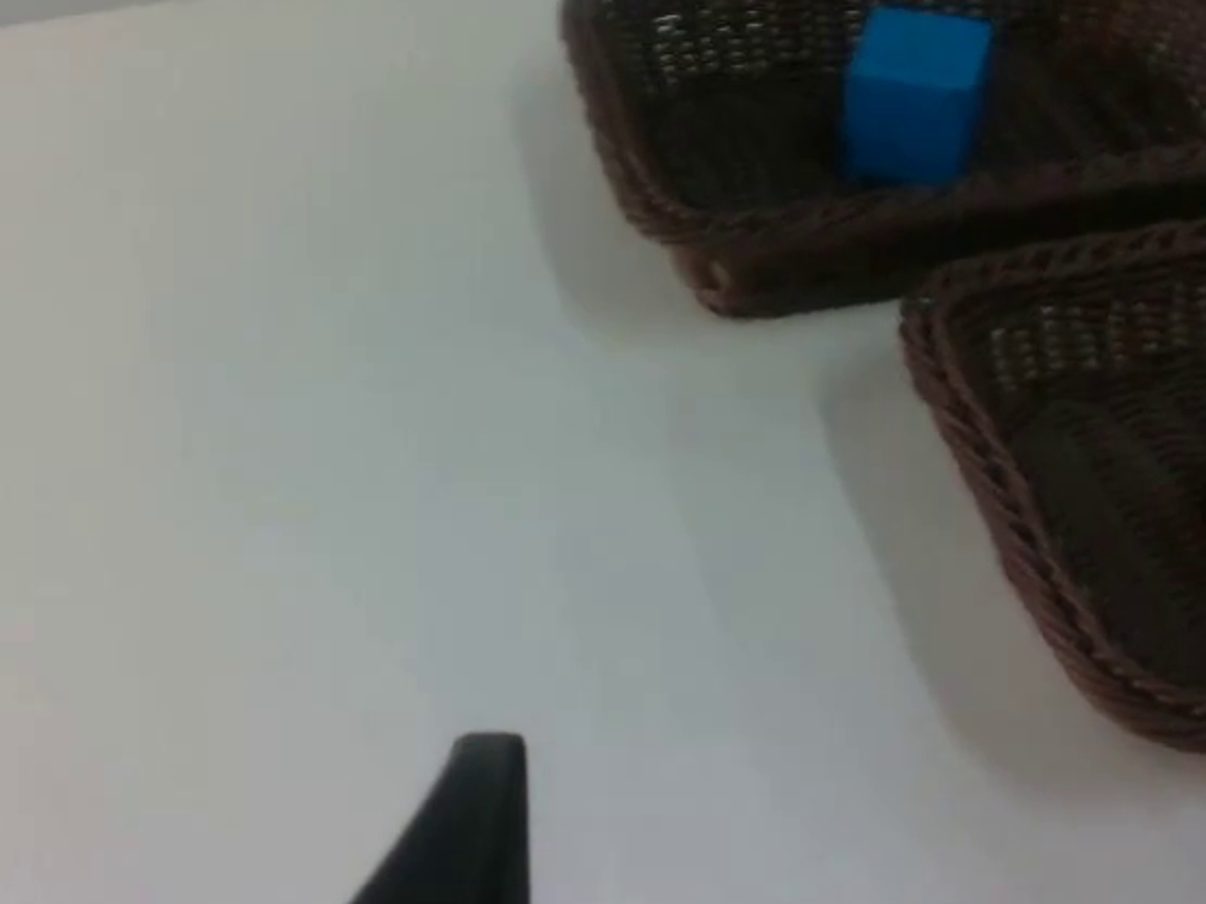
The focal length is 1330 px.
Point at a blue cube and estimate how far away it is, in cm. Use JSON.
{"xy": [915, 79], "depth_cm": 53.3}
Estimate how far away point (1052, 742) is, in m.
0.42
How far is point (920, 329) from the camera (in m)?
0.46
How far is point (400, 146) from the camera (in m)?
0.64
